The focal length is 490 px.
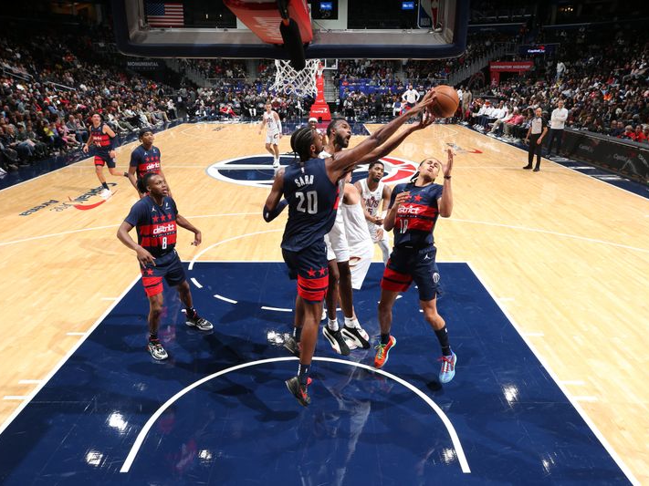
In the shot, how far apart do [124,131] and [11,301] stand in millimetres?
16885

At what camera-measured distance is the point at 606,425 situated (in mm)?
3910

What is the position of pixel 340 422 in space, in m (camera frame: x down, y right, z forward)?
(1.41, 0.12, 3.89)

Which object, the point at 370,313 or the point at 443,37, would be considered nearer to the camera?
the point at 443,37

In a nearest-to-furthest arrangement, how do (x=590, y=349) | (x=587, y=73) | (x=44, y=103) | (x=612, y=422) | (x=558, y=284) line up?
(x=612, y=422) < (x=590, y=349) < (x=558, y=284) < (x=44, y=103) < (x=587, y=73)

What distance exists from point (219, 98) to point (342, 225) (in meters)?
27.9

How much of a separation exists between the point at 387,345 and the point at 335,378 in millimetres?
586

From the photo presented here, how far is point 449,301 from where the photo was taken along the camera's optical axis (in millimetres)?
6026

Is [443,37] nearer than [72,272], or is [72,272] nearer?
[443,37]

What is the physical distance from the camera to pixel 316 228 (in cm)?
384

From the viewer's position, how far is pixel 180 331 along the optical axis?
530cm

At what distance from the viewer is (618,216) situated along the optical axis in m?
9.66

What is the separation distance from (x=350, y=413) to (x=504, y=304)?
2.84 meters

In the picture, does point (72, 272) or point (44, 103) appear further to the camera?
point (44, 103)

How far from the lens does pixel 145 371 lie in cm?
459

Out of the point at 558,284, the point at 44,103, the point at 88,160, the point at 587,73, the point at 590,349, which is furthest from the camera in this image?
the point at 587,73

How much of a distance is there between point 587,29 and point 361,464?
3401 centimetres

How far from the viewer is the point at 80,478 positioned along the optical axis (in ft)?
11.0

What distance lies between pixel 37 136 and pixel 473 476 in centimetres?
1687

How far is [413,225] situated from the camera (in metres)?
4.31

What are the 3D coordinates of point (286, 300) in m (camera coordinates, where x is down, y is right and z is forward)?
(0.70, -0.47, 6.03)

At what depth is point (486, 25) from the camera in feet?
116

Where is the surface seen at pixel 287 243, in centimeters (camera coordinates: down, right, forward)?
(1, -30, 392)
